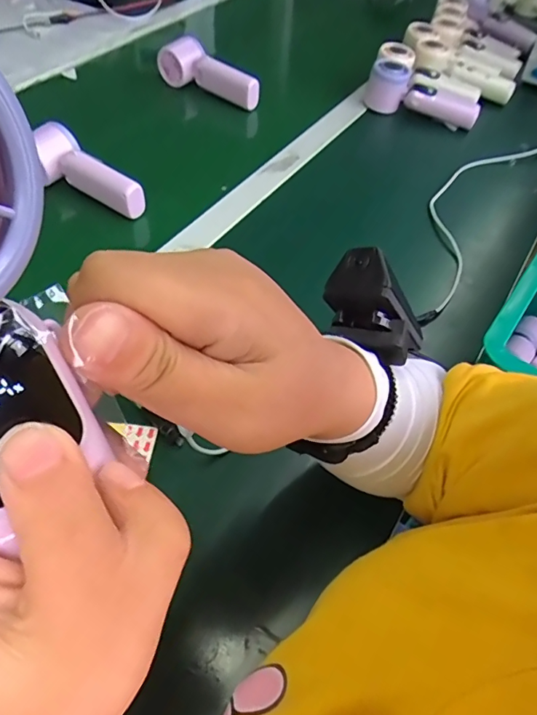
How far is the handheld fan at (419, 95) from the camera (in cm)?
74.5
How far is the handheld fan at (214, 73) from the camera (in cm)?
74.4
